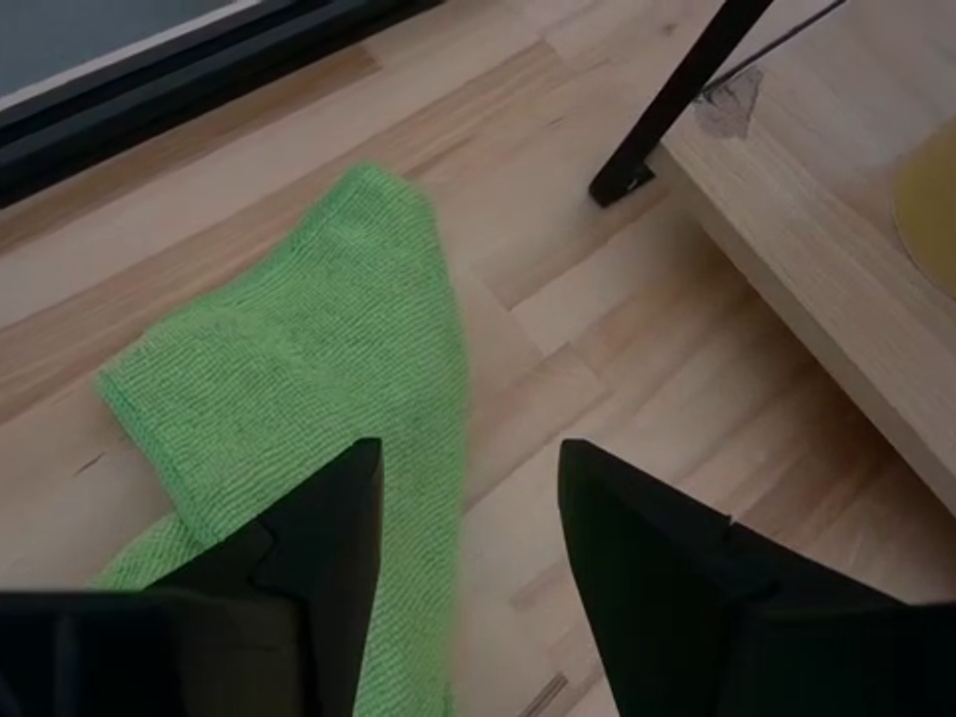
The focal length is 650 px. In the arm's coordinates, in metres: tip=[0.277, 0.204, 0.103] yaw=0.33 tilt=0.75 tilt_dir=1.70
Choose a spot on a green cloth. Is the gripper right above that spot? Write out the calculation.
Green cloth: pixel (317, 359)
Where the gripper would land: (403, 538)
Offset right in the picture ≈ -0.027 m
Offset up in the picture ≈ 0.054 m
Picture right, in the arm's axes = (cos(yaw), sin(yaw)) = (cos(0.33), sin(0.33)) = (0.946, 0.324)
Picture up, in the arm's axes = (-sin(yaw), cos(yaw)) = (-0.324, 0.946)
Move = offset right × picture right + offset up × picture up = -0.027 × (0.946, 0.324) + 0.054 × (-0.324, 0.946) = (-0.043, 0.042) m
Goal = tip + move = (0.277, 0.204) + (-0.043, 0.042) = (0.234, 0.246) m
Length of the move = √((-0.043)² + 0.042²) = 0.060 m
Lined up (within 0.02 m)? 0.060 ≥ 0.02, so no
